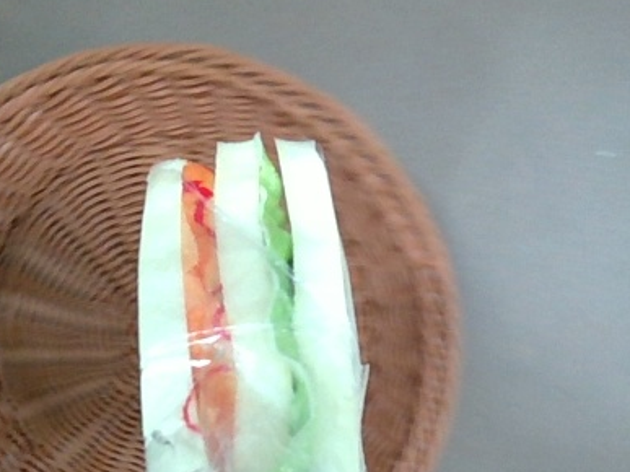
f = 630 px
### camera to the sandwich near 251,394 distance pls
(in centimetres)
approximately 10.9 cm

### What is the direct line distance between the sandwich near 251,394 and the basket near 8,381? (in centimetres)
approximately 30.0 cm

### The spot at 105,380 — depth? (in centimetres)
approximately 35.1 cm

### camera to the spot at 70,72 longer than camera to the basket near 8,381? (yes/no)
no

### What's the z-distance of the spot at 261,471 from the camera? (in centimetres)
approximately 10.6 cm

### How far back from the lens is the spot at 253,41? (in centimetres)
approximately 35.5 cm

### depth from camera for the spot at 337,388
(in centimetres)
approximately 11.5 cm

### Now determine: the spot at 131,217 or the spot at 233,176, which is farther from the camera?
the spot at 131,217

